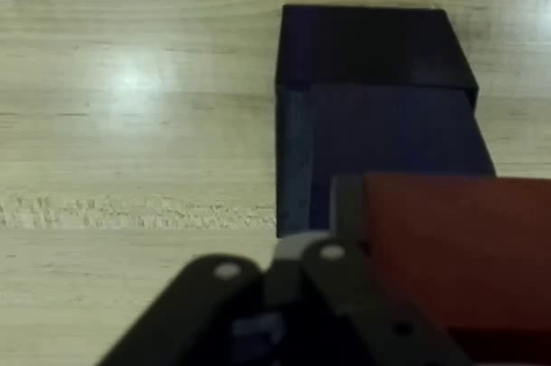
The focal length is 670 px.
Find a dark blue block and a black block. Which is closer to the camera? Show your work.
Dark blue block: pixel (398, 128), depth ≈ 19.7 cm
Black block: pixel (370, 44), depth ≈ 24.0 cm
Comparison: 19.7 < 24.0
Answer: dark blue block
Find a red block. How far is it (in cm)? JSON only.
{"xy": [493, 260], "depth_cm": 13.4}
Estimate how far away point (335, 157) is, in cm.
18.7
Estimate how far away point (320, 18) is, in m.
0.257
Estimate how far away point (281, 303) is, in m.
0.115
